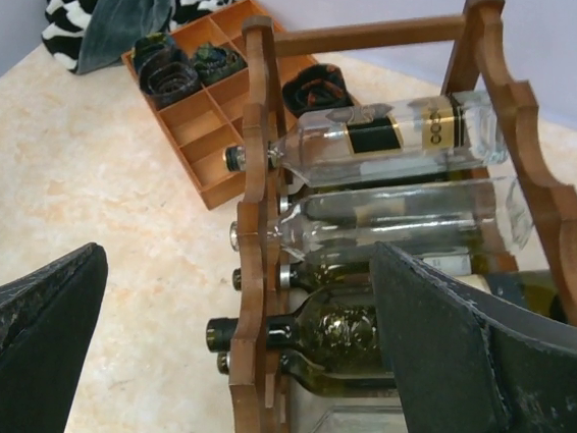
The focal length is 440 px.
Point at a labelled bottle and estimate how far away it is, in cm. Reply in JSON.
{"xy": [431, 134], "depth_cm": 40.8}
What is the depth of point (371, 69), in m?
0.73
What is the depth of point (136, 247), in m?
0.61
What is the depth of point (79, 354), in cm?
12.4
